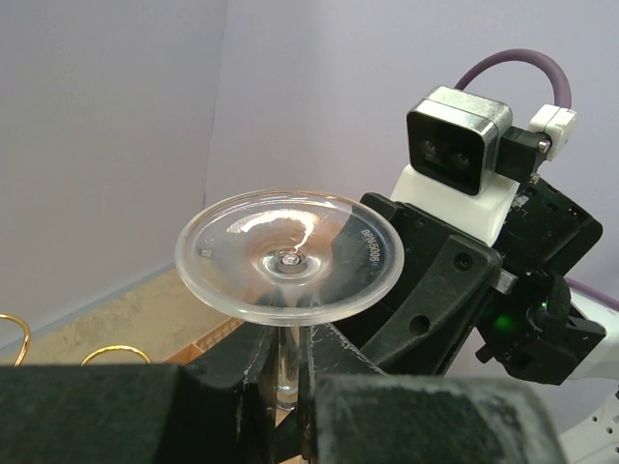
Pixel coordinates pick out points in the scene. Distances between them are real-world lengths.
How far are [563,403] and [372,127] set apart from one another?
2.046 feet

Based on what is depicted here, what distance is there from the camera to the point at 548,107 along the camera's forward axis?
6.89 inches

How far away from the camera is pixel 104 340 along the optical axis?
0.69m

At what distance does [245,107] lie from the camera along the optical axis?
81.2 cm

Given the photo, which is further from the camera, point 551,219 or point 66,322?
point 66,322

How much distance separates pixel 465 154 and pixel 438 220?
0.114 feet

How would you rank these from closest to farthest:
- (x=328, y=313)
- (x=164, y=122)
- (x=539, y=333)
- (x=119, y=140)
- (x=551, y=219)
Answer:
(x=328, y=313) < (x=551, y=219) < (x=539, y=333) < (x=119, y=140) < (x=164, y=122)

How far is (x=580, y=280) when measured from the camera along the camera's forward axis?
635 mm

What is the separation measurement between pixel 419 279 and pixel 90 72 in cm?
62.3

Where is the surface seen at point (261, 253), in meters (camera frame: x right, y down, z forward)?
(-0.017, 0.006, 0.119)

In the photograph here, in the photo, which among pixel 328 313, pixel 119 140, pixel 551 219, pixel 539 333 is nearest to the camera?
pixel 328 313

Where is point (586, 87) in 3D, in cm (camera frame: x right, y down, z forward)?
(39.8, -21.6, 54.4)

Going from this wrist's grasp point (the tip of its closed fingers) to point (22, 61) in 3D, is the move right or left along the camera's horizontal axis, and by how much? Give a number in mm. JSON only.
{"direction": "left", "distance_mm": 379}

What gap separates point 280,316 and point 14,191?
64.2cm

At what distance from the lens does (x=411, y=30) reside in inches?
24.28

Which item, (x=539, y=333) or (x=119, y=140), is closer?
(x=539, y=333)

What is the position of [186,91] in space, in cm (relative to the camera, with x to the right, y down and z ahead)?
(-25.9, -29.1, 75.5)

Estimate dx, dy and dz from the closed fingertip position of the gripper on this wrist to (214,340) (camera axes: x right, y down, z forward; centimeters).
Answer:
(-17.2, 16.4, 52.5)

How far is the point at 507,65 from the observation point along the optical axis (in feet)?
1.90

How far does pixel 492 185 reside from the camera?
185 mm

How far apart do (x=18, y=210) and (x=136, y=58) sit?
308 millimetres

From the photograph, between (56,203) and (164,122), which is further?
(164,122)

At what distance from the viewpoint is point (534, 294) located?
0.779 ft

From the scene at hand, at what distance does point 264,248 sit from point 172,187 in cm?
78.9

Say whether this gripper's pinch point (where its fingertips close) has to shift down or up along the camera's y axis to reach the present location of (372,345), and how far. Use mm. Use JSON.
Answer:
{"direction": "down", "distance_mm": 21}

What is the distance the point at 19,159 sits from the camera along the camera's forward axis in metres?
0.54

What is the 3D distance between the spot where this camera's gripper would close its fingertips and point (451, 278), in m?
0.07
